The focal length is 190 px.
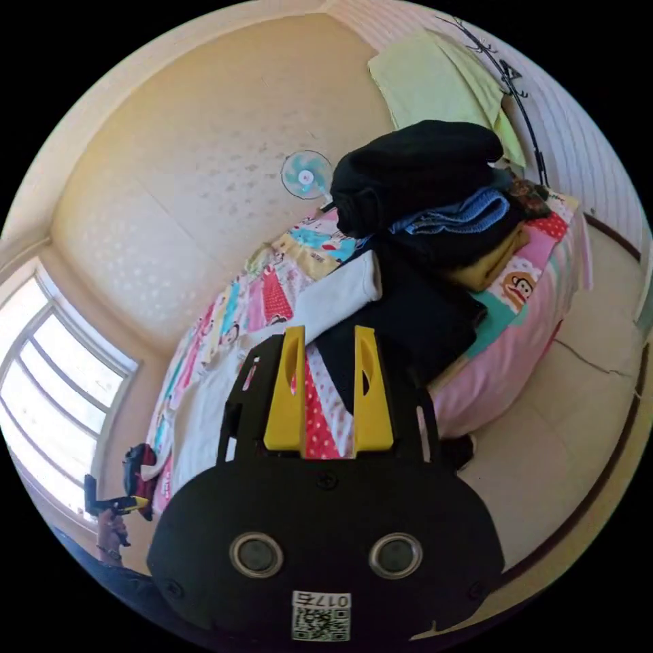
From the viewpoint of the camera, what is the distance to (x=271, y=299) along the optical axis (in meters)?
0.87

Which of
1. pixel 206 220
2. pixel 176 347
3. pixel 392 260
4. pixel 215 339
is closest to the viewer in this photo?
pixel 392 260

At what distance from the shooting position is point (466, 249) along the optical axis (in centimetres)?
27.4

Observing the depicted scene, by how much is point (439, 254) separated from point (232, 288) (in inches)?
68.13

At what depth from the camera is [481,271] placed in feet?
0.86

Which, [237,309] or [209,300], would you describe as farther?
[209,300]

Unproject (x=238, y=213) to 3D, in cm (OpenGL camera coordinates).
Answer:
(-81.5, 113.1, -151.3)

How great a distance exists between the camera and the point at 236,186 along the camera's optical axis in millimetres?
1356

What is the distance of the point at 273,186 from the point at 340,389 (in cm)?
194.7

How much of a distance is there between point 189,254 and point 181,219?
14.62 inches

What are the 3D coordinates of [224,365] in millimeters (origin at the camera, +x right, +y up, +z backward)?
(-416, -136, -733)

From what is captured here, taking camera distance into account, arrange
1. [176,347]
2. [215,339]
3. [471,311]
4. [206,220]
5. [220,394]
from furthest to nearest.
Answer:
1. [176,347]
2. [206,220]
3. [215,339]
4. [220,394]
5. [471,311]

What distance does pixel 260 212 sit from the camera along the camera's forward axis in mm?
1571

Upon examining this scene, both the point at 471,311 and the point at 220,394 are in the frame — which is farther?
the point at 220,394

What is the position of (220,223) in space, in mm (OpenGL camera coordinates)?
(-998, 1048, -1503)

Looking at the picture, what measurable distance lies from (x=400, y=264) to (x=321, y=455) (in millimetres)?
385

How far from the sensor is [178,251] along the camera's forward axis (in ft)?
4.88

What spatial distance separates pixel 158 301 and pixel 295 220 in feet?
5.77

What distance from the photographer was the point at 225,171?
1240 mm

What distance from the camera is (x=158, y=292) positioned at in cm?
161.0

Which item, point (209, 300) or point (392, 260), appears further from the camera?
point (209, 300)

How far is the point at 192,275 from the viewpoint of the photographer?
1670mm

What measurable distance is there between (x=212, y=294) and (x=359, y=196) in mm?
1988
